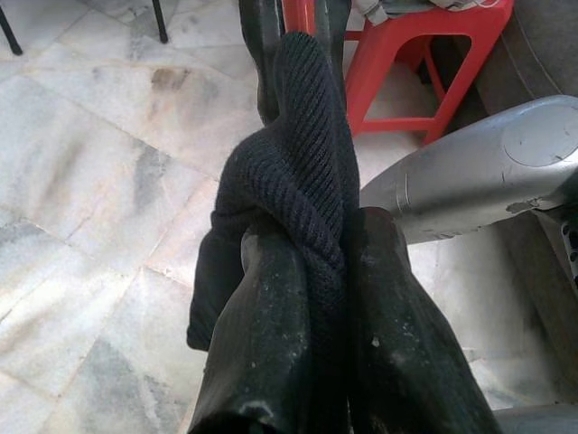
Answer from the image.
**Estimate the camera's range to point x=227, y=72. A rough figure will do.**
Around 105 cm.

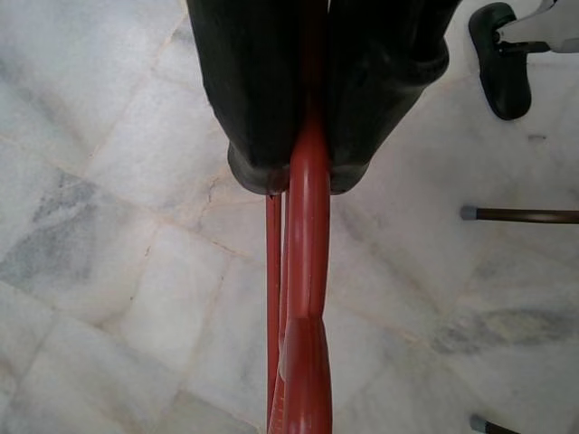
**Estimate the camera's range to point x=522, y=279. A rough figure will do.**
Around 63 cm.

